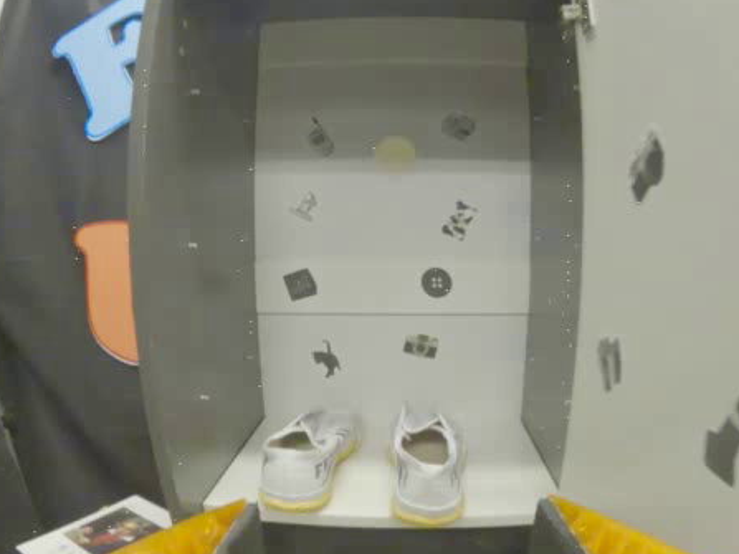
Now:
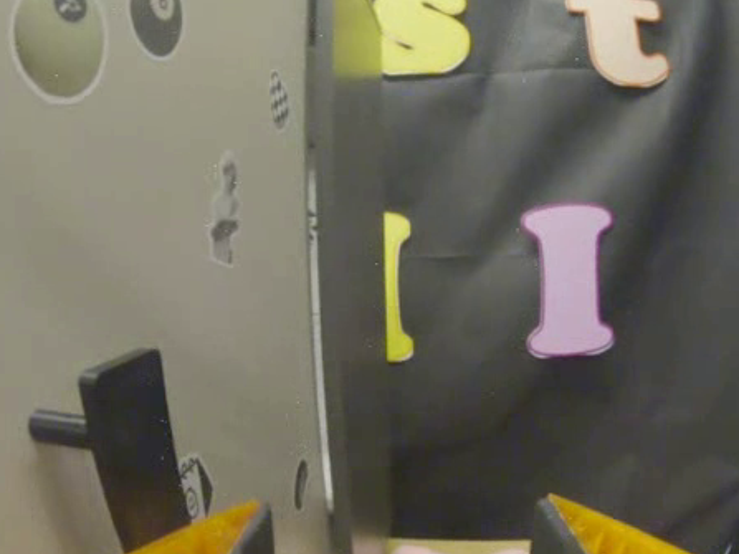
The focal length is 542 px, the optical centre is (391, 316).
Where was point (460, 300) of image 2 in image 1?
hidden
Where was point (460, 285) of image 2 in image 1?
hidden
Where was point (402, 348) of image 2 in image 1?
hidden
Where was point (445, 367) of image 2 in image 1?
hidden
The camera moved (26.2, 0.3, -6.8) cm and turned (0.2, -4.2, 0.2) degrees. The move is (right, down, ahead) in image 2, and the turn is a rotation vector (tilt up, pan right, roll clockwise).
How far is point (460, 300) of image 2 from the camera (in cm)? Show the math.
In image 1: hidden, so can't triangulate
Depth by eye ≈ 100.3 cm
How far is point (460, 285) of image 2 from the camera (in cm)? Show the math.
In image 1: hidden, so can't triangulate
Depth by eye ≈ 100.0 cm
